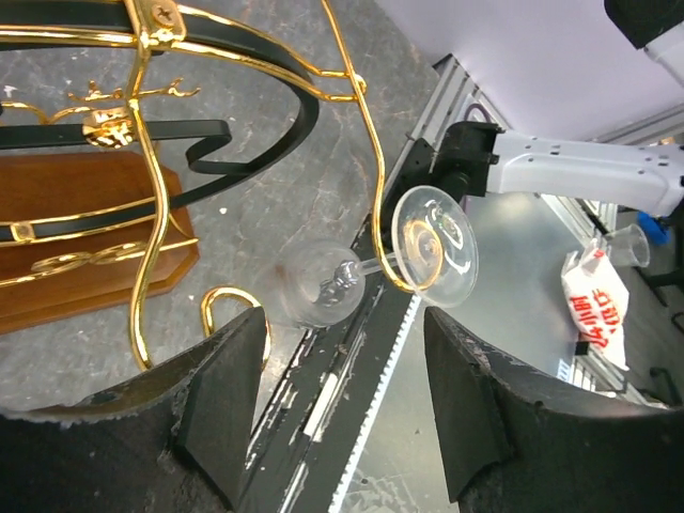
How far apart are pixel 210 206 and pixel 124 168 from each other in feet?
0.283

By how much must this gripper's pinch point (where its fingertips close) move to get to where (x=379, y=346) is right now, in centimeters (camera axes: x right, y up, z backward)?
(4.1, -9.3, -36.6)

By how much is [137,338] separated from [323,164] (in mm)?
423

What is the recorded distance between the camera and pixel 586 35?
641 mm

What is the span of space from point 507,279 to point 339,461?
41.8 centimetres

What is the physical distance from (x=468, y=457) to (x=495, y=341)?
599 mm

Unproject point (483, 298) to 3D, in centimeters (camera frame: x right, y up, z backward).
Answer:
(21.2, -6.7, -65.5)

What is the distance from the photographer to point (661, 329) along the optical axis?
304.1 centimetres

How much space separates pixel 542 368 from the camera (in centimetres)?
70.5

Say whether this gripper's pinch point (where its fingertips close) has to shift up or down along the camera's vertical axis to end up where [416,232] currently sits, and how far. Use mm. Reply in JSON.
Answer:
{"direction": "up", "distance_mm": 32}

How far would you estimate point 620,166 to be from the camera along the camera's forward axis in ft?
1.355

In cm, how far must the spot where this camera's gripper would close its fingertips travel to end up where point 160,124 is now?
14.5

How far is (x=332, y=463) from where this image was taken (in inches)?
17.57

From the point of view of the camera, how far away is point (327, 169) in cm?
53.3

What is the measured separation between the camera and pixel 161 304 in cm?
38.4

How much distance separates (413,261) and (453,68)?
645 mm

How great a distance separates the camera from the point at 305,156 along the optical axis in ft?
1.692

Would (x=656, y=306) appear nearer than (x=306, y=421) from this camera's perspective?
No

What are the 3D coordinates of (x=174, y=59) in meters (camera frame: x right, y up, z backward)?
(-0.186, 0.211, -0.443)

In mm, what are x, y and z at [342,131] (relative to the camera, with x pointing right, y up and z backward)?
(-8, 167, -562)

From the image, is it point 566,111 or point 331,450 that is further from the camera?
point 566,111

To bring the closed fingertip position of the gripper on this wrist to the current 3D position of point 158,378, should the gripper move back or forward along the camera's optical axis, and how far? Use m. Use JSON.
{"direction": "back", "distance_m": 0.066}

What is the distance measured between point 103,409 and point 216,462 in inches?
1.52

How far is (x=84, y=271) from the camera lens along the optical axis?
13.38 inches

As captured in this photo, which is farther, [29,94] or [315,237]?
[315,237]

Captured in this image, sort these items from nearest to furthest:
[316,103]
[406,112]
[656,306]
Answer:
[316,103], [406,112], [656,306]

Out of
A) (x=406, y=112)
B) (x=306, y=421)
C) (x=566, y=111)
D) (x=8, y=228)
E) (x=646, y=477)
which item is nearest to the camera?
(x=646, y=477)
